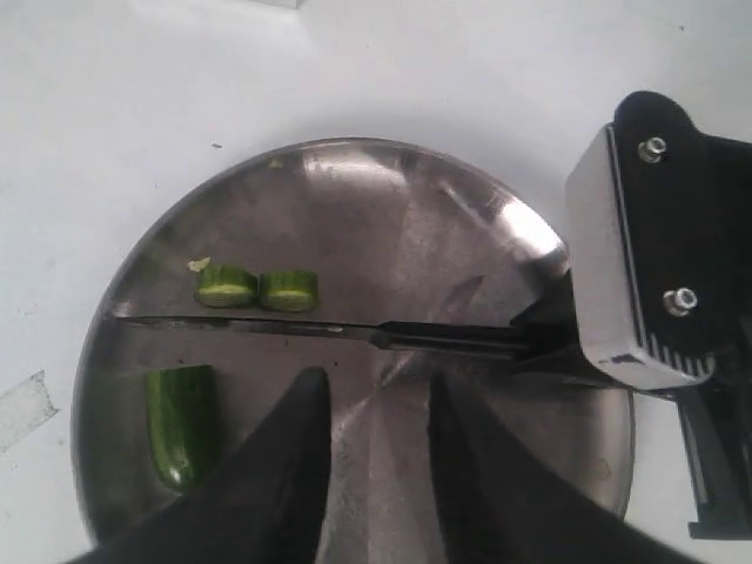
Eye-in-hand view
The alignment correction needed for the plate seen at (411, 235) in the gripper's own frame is 18 mm right and 27 mm down.
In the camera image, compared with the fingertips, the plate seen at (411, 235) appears higher.
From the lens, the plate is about 310 mm away.
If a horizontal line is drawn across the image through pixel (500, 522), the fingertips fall above it.
